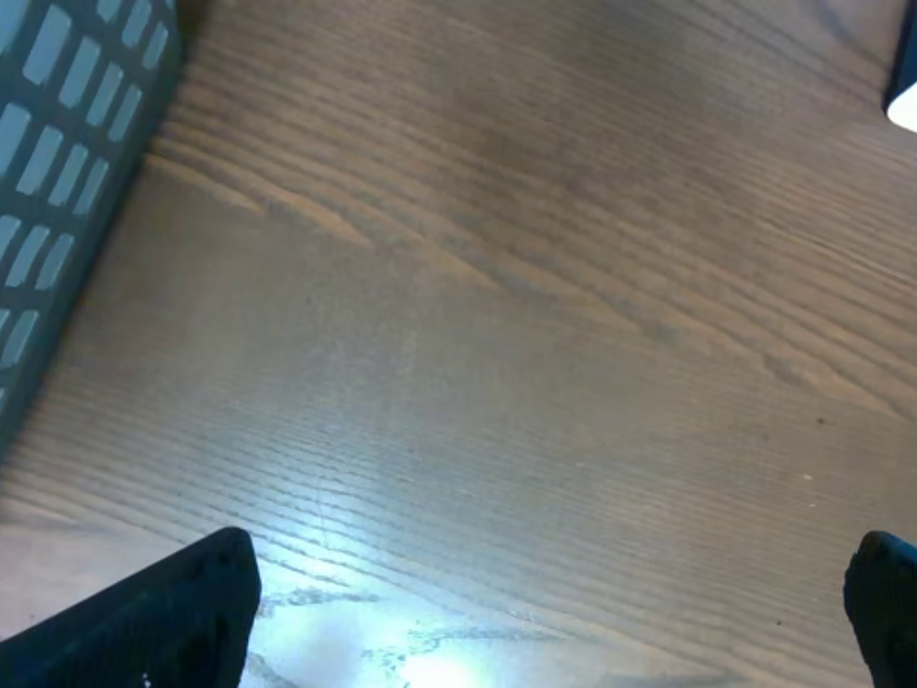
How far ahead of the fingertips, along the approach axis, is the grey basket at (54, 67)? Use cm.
It's 16.7 cm.
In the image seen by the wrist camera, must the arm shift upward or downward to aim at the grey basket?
The gripper should go up.
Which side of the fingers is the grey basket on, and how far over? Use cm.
About 17.5 cm left.
